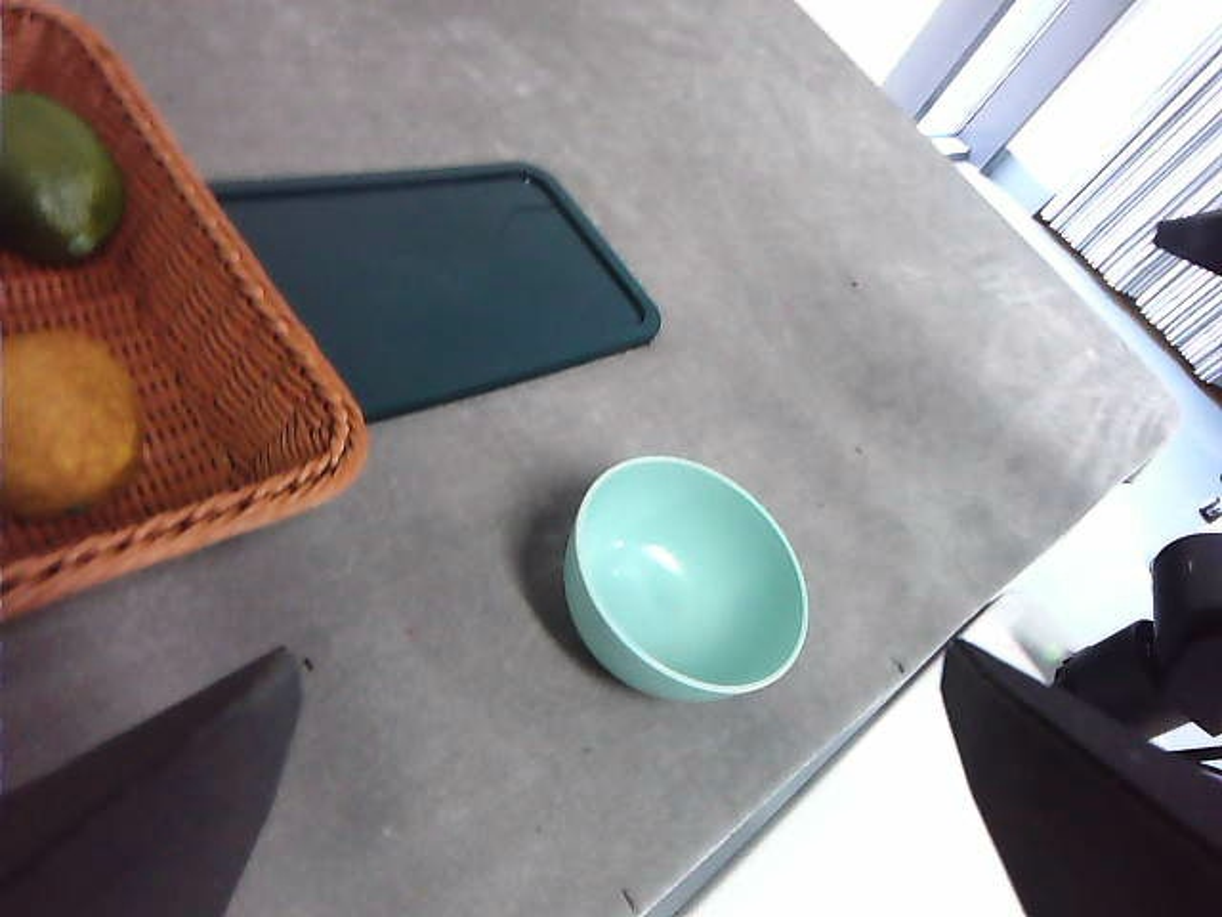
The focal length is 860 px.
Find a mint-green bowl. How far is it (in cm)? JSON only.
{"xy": [684, 587], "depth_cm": 44.5}
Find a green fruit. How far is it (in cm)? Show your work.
Position in the image: (62, 182)
Edge pixels: (62, 107), (62, 262)
Span in the image = 262 - 107 = 155 px
Physical span ≈ 6.6 cm
Distance from the camera = focal length × physical span / span in the image = 860 × 6.6 / 155 = 36.6 cm
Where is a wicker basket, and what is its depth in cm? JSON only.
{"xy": [252, 421], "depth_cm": 36.3}
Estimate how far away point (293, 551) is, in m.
0.370
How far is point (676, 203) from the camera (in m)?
0.684
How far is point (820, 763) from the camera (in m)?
0.437
